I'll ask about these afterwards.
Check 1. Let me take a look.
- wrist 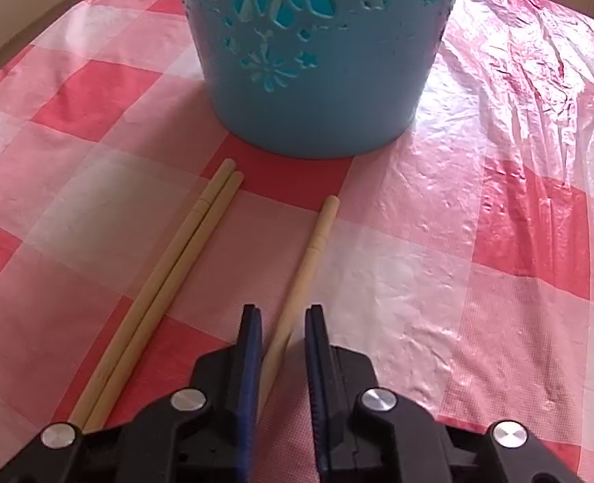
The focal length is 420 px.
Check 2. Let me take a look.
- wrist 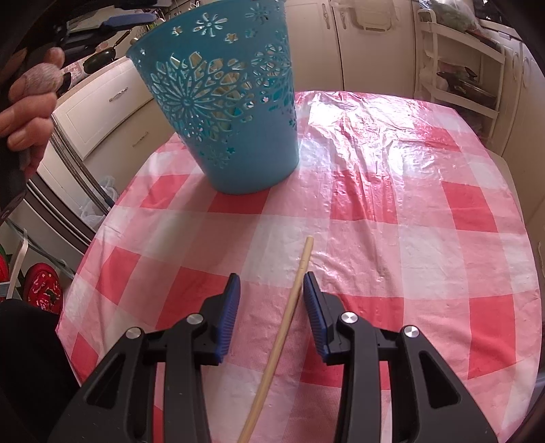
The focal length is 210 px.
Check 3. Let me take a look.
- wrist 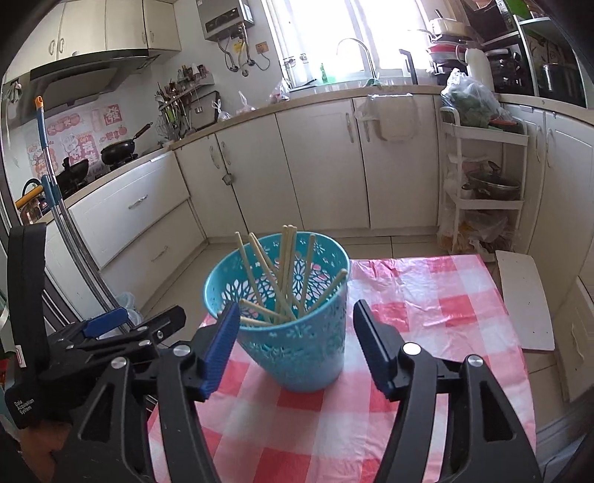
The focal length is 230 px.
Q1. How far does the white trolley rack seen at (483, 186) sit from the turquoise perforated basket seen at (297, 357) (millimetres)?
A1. 913 mm

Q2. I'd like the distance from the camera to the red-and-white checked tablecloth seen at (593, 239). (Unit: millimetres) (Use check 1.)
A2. 146 mm

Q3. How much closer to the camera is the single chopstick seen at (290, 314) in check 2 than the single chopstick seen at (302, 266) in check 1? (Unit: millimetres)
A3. 24 mm

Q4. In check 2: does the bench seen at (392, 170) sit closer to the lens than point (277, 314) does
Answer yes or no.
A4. no

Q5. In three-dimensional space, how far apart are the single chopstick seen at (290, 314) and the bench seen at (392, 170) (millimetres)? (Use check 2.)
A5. 152 mm

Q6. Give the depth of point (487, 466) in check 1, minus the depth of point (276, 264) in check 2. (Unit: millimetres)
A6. -75 mm

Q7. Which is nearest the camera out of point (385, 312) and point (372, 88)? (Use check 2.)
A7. point (385, 312)

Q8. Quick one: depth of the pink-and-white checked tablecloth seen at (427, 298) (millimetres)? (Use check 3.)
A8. 305 mm

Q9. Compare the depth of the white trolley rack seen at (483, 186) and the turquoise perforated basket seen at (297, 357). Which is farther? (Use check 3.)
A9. the white trolley rack

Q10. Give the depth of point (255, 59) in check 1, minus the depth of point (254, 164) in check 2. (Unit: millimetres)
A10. -33 mm

